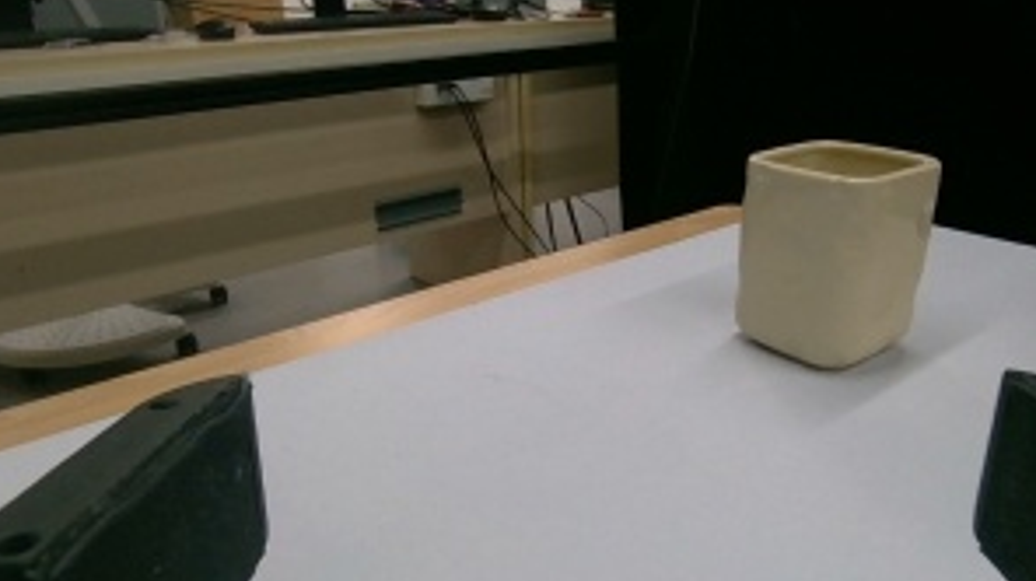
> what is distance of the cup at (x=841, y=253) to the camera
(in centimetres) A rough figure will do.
38 cm.
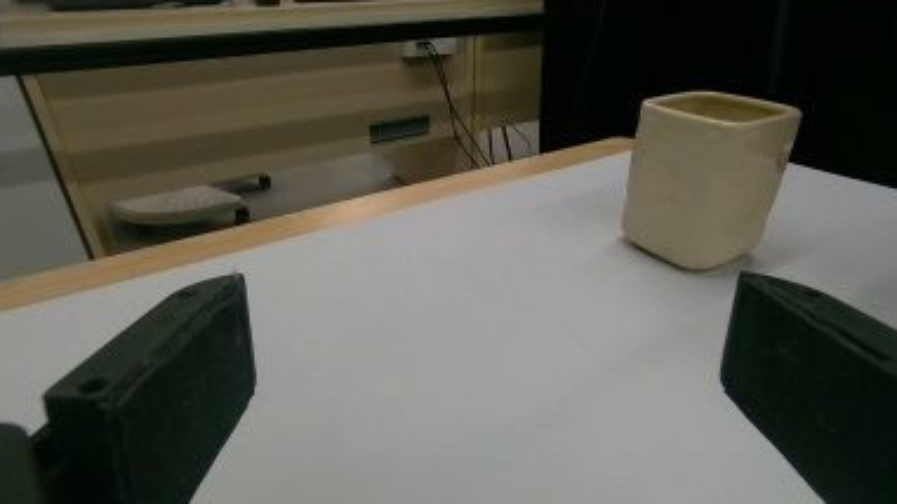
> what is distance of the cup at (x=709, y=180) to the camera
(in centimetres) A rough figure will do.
32 cm.
